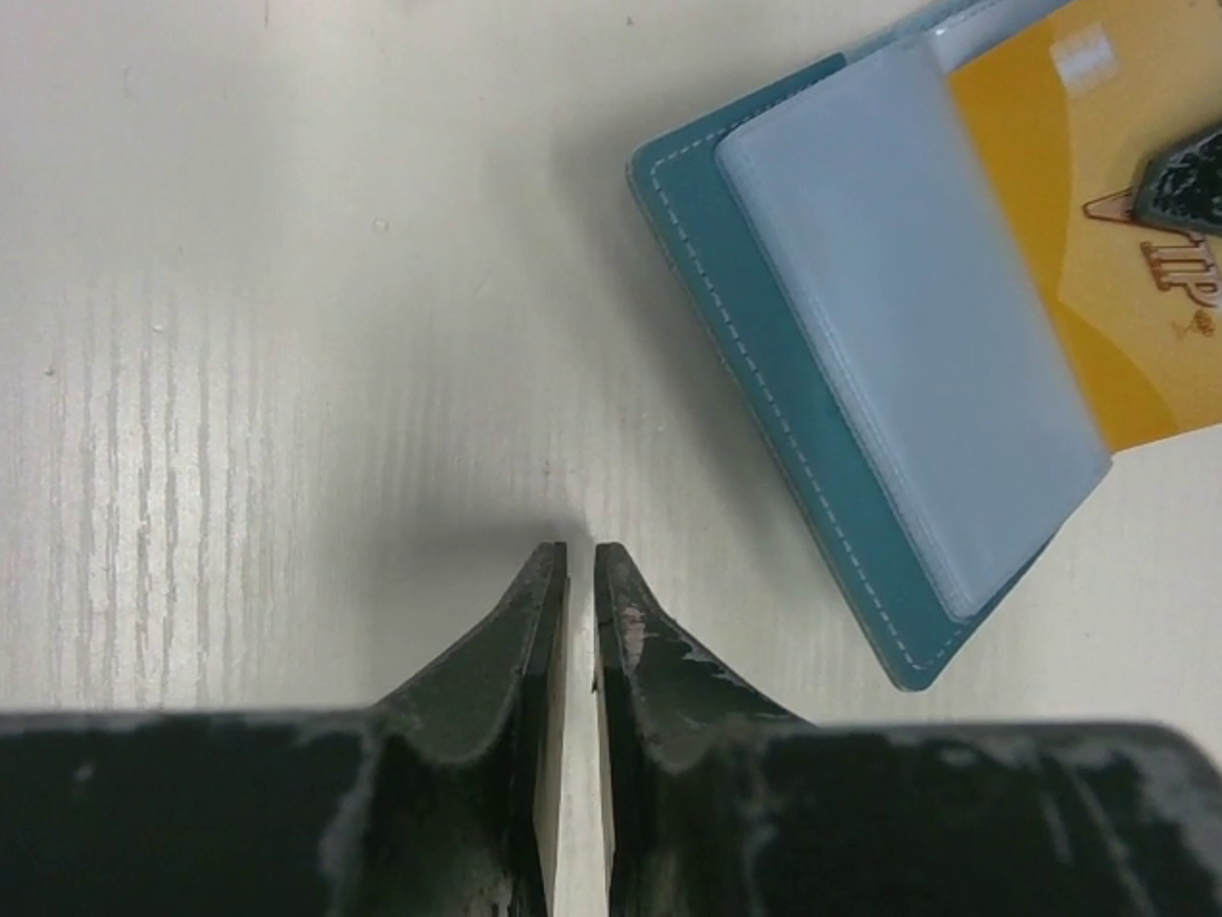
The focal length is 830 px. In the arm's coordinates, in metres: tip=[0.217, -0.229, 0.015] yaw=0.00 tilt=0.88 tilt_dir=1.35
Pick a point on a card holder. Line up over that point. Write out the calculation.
Card holder: pixel (765, 379)
Spot straight below the gripper: (569, 555)
Gap right in the image ≈ 0.027 m
Gap up in the image ≈ 0.032 m
Image right, in the arm's axes = (cos(yaw), sin(yaw)) = (cos(0.00), sin(0.00)) = (1.000, 0.000)
Image up, in the arm's axes = (-sin(yaw), cos(yaw)) = (0.000, 1.000)
Move = gap right × image right + gap up × image up = 0.027 × (1.000, 0.000) + 0.032 × (0.000, 1.000) = (0.027, 0.032) m
Target = tip + move = (0.217, -0.229) + (0.027, 0.032) = (0.244, -0.197) m
Length of the move = √(0.027² + 0.032²) = 0.042 m
Lined up already (within 0.02 m)? 0.042 ≥ 0.02, so no
